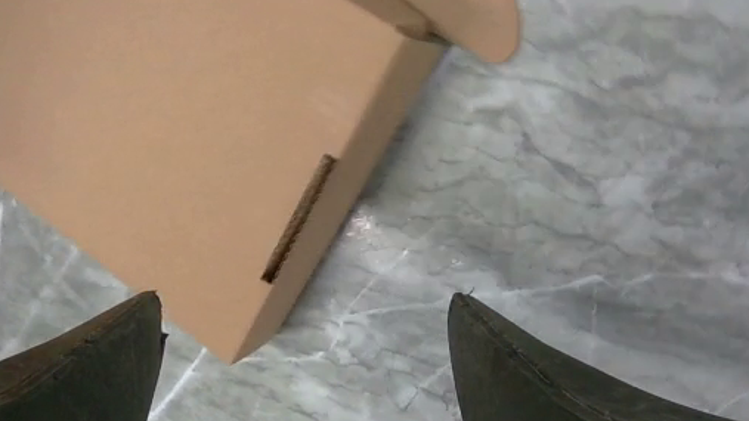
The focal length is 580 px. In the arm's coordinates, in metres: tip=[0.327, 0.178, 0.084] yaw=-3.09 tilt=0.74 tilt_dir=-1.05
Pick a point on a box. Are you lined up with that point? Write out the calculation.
Box: at (186, 68)
Going straight down, the gripper lands at: (385, 246)
Gap right in the image ≈ -0.055 m
Gap up in the image ≈ 0.062 m
Image right, in the arm's axes = (cos(yaw), sin(yaw)) = (cos(-3.09), sin(-3.09)) = (-0.999, -0.052)
Image up, in the arm's axes = (-sin(yaw), cos(yaw)) = (0.052, -0.999)
Move = gap right × image right + gap up × image up = -0.055 × (-0.999, -0.052) + 0.062 × (0.052, -0.999) = (0.058, -0.059) m
Goal = tip + move = (0.327, 0.178) + (0.058, -0.059) = (0.385, 0.119) m
Distance to move = √(0.058² + (-0.059)²) = 0.083 m
Lined up (within 0.02 m)? 0.083 ≥ 0.02, so no
